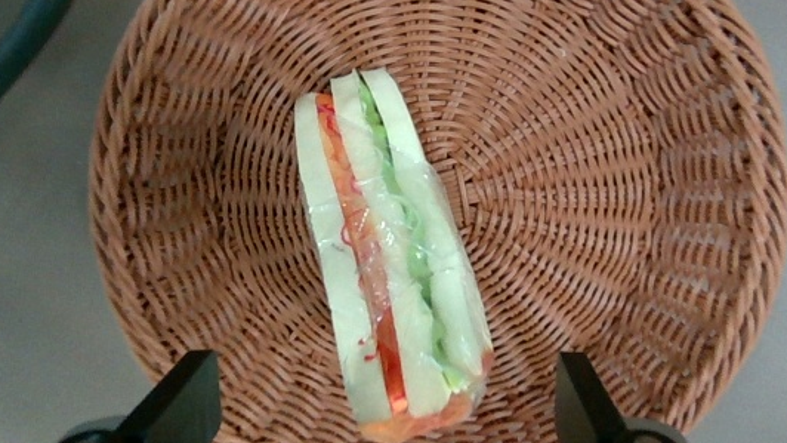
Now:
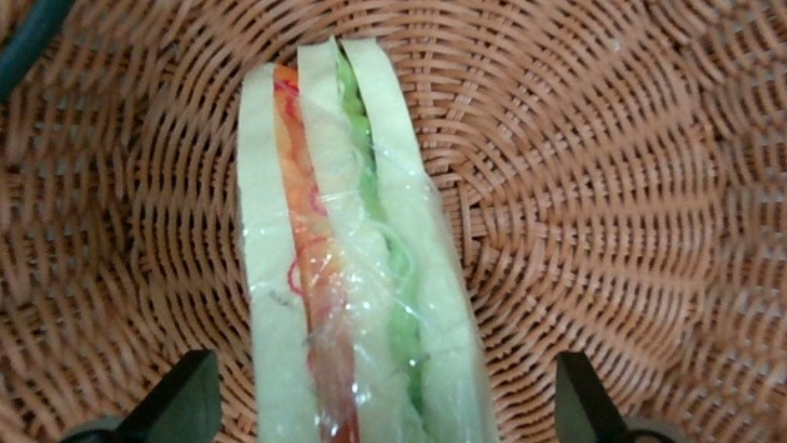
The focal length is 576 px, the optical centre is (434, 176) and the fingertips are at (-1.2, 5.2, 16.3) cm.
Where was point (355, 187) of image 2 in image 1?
[379, 174]
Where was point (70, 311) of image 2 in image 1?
[189, 281]
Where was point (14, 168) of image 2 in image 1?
[146, 183]
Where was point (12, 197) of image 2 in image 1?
[146, 203]
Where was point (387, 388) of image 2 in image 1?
[408, 293]
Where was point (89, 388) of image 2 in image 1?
[208, 334]
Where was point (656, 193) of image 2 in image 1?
[603, 159]
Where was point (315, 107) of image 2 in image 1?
[347, 122]
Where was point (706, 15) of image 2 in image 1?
[625, 25]
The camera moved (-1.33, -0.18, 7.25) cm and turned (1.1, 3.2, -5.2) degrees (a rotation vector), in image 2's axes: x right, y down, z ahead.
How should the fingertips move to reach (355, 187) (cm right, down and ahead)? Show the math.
Same point in image 1: (379, 174)
Lens distortion: small
Corrected for the turn = (379, 174) rotated by (-1.1, -3.2, 5.2) degrees = (346, 179)
Shift in x = 346 - 355 = -9 px, too small to triangulate
Depth: about 14.9 cm
Right of the camera = (x - centre x) * depth / focal length = (355 - 434) * 14.9 / 576 = -2.0 cm
Down from the camera = (y - centre y) * depth / focal length = (187 - 176) * 14.9 / 576 = 0.3 cm
From the fingertips = (right, down, depth) - fingertips = (-2.0, 0.3, 14.9) - (-1.2, 5.2, 16.3) = (-0.8, -4.9, -1.4) cm
Is that point where the fingertips would close? no
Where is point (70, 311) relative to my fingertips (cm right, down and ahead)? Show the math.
Same point in image 1: (189, 281)
Lens distortion: small
Corrected for the turn = (189, 281) rotated by (-1.1, -3.2, 5.2) degrees = (140, 271)
Shift in x = 140 - 70 = 70 px
Pixels from centre = 140 - 434 = -294 px
Depth = (focal length * move right - pixels from centre * move ahead) / shift = (576 * (-1.33) - (-294) * 7.25) / 70 = (-766.08 - (-2131.5)) / 70 = 1365.42 / 70 = 19.5 cm
Right of the camera: about -12.5 cm
Down from the camera: about 4.6 cm
From the fingertips = (right, down, depth) - fingertips = (-12.5, 4.6, 19.5) - (-1.2, 5.2, 16.3) = (-11.3, -0.6, 3.2) cm
Is that point where the fingertips would close? no
